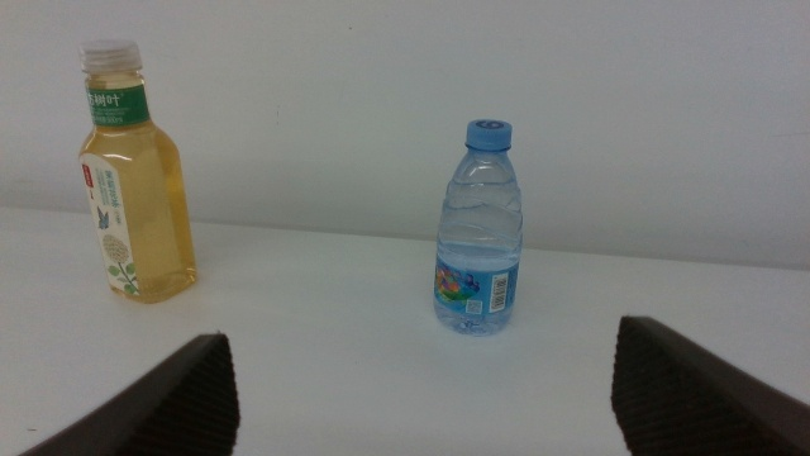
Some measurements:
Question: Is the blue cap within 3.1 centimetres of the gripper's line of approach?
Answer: No.

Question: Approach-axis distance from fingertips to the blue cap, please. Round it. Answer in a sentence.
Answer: Along the tool axis, the blue cap sits beyond the tool tip by 32 centimetres.

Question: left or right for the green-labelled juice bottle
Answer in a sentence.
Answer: The green-labelled juice bottle is positioned to the gripper's left.

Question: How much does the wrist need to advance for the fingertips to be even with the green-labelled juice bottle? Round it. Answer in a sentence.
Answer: In the gripper's forward direction, the gap from the tips to the green-labelled juice bottle measures 32 centimetres.

